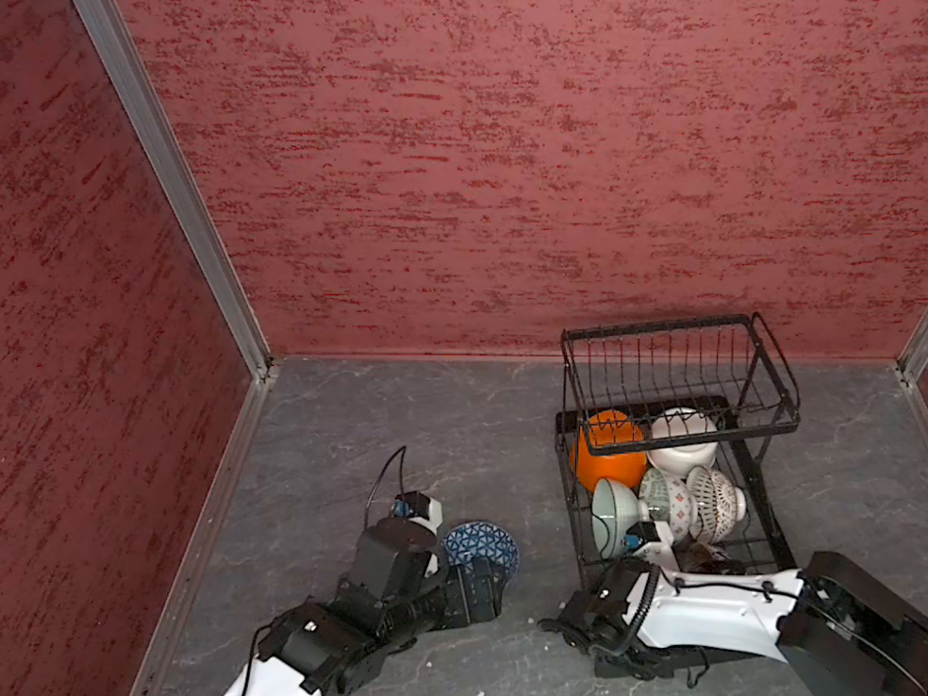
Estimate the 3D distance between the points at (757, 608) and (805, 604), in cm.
3.7
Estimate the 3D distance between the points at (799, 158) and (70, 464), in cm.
101.5
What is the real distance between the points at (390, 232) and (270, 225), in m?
0.19
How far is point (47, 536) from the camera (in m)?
0.75
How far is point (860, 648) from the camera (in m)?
0.49
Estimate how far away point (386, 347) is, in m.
1.26
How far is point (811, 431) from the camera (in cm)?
114.1
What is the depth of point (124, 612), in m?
0.89
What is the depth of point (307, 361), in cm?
123.8
